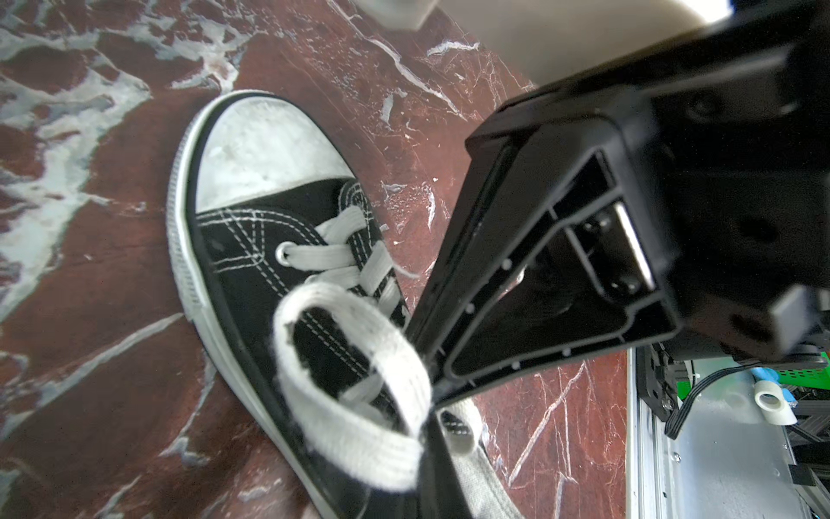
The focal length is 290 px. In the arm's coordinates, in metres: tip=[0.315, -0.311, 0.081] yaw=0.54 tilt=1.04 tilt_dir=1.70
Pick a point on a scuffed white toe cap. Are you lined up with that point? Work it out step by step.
Scuffed white toe cap: pixel (264, 152)
Spot straight below the gripper: (340, 417)
Offset right in the picture ≈ -0.060 m
Offset up in the picture ≈ 0.096 m
Picture right, in the arm's axes = (cos(yaw), sin(yaw)) = (cos(0.54), sin(0.54)) = (0.858, 0.514)
Picture up, in the arm's axes = (-sin(yaw), cos(yaw)) = (-0.514, 0.858)
Move = offset right × picture right + offset up × picture up = -0.060 × (0.858, 0.514) + 0.096 × (-0.514, 0.858) = (-0.101, 0.052) m
Target = tip + move = (0.315, -0.311) + (-0.101, 0.052) = (0.214, -0.259) m
Distance to move = √((-0.101)² + 0.052²) = 0.114 m
Lined up (within 0.02 m)? 0.114 ≥ 0.02, so no
